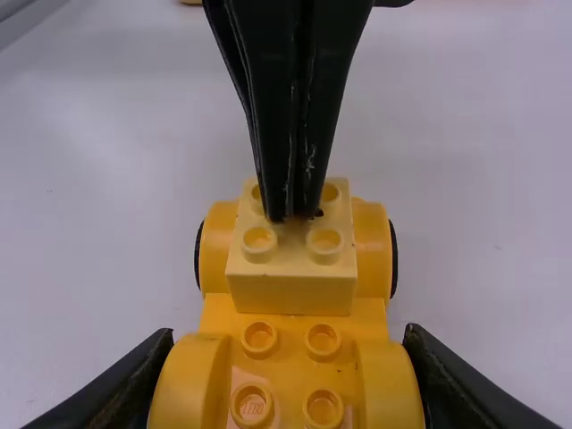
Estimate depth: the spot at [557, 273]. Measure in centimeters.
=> Looks like 12 centimeters.
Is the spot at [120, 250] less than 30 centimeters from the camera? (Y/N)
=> Y
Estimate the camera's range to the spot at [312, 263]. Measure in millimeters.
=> About 86 millimeters.
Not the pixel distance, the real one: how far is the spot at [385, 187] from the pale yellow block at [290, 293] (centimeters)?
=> It comes to 9 centimeters.
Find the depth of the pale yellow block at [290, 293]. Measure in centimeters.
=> 9 centimeters.
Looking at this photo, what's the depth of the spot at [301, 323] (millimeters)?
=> The camera is 94 millimeters from the spot at [301, 323].
